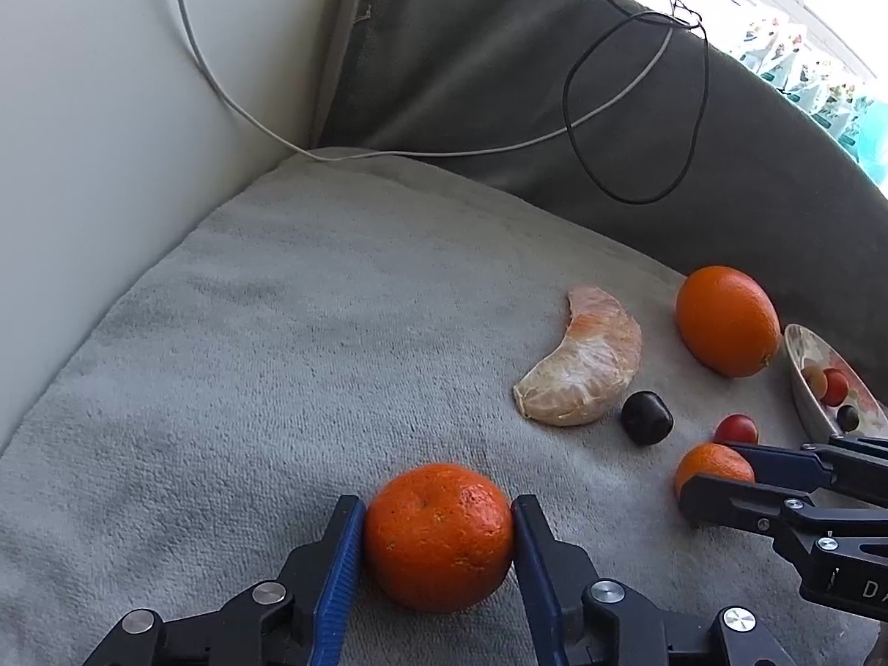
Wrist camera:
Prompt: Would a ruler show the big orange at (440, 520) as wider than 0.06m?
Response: no

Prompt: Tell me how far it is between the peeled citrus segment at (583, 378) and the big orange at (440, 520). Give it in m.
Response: Approximately 0.102m.

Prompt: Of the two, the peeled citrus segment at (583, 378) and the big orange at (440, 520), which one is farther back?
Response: The peeled citrus segment is the more distant one.

